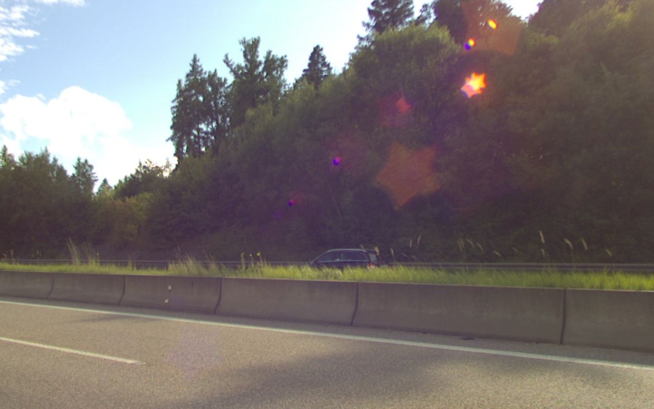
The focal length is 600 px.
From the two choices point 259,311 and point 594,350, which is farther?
point 259,311

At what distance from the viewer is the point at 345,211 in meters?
39.7

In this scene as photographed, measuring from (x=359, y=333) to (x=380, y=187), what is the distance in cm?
2419

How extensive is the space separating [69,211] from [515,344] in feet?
182

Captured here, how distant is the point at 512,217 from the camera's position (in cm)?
3185

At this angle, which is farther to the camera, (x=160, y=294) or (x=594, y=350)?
(x=160, y=294)

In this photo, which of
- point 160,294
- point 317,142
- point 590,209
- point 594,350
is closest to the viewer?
point 594,350

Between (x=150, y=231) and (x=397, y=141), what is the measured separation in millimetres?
21853

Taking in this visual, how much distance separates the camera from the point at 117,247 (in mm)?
51326

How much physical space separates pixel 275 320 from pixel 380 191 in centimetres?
2399

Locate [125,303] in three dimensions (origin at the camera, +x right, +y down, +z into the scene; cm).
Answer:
(-518, 246, 1470)

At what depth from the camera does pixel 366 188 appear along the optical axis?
38.0 metres

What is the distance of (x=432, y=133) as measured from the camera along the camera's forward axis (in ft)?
114

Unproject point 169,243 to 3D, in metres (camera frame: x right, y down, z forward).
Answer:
(-13.42, 3.18, 49.31)

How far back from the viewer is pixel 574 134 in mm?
29232

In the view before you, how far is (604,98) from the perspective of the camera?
29.1 m

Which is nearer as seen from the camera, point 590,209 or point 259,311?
point 259,311

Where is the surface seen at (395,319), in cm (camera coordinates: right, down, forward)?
(118, 196, 1070)

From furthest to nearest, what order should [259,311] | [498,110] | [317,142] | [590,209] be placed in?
[317,142] → [498,110] → [590,209] → [259,311]

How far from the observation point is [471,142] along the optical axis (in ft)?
105

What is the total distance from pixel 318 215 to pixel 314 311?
93.9 ft

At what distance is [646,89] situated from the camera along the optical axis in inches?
1146

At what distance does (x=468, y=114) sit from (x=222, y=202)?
21326mm
